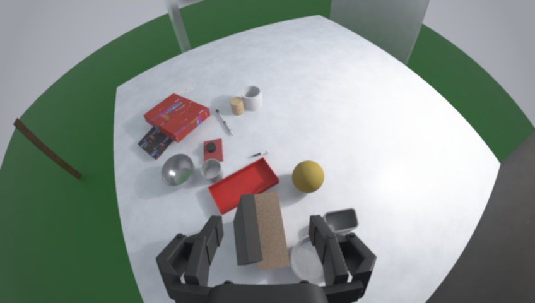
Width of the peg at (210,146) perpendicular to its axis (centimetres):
2.4
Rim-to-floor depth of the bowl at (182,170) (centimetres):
3.7
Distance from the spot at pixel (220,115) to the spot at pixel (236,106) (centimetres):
5.8
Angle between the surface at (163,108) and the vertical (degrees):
81
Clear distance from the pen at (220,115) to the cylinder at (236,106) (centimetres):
3.0
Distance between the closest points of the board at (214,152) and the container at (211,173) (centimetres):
0.9
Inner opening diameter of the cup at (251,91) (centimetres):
4.8
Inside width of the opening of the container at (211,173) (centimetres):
4.5
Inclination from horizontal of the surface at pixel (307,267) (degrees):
0
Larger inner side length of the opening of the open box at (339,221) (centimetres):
6.1
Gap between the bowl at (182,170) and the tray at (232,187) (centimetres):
4.0
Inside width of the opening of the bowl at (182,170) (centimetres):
7.9
